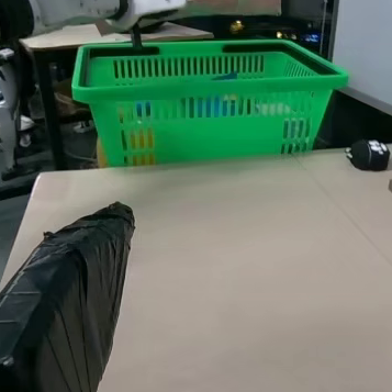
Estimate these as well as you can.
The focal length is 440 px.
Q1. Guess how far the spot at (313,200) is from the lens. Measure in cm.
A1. Roughly 54.0 cm.

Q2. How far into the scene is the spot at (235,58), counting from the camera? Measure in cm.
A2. 83.5 cm, roughly.

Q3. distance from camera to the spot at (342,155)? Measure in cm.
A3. Close to 65.4 cm.

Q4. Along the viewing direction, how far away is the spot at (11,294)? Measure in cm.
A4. Roughly 6.7 cm.

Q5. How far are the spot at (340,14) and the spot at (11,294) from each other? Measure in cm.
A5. They're about 137.6 cm apart.

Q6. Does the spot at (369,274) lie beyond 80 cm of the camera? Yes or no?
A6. No.

